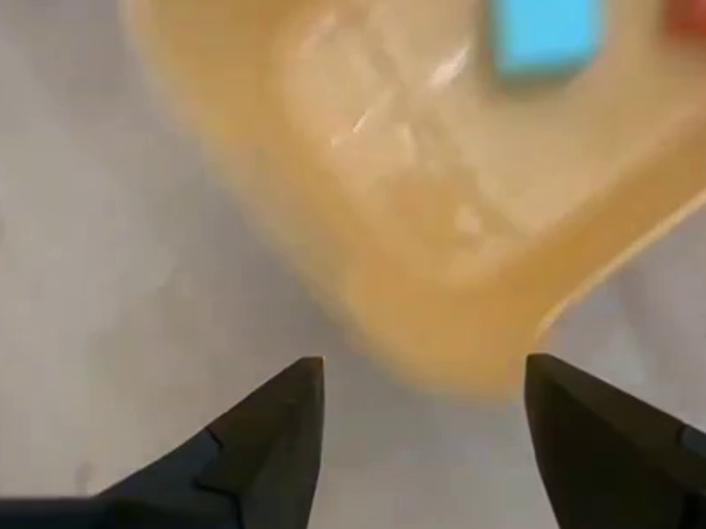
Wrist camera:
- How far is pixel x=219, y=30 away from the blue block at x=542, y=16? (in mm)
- approx. 95mm
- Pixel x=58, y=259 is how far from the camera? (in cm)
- approx. 21.9cm
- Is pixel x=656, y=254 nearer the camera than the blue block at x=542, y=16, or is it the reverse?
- the blue block at x=542, y=16
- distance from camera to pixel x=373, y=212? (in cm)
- approx. 20.6cm
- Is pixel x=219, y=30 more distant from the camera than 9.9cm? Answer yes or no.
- yes
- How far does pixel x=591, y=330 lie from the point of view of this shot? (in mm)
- approx. 205mm
